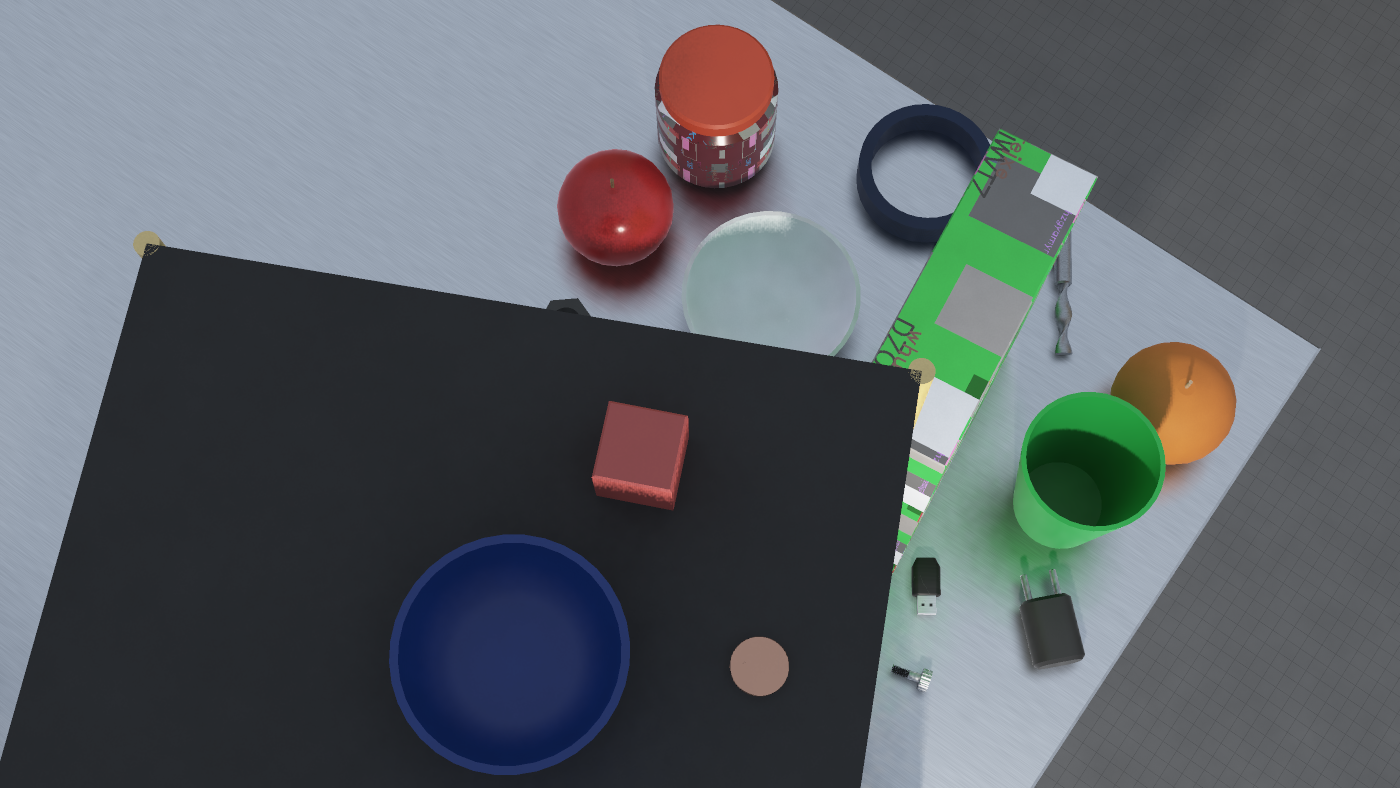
[request] Determine whether the bolt near (915, 676) is located at a distance greater than 60 centimetres from the camera. (yes/no)
[reply] yes
[request] how far is the coin near (759, 666) from the cup near (1086, 469) in real life
No need to be exact. Don't use digits.
[reply] fifty-nine centimetres
[request] Which object lies further away from the lens, the cup near (1086, 469) or the coin near (759, 666)?
[reply] the cup
[request] the depth at pixel (601, 294)? No need to be exact. Don't use digits.
[reply] one hundred twenty-three centimetres
[request] Next, the distance between pixel (739, 723) and the box near (978, 299). No need to be exact. Don't use digits.
[reply] thirty-five centimetres
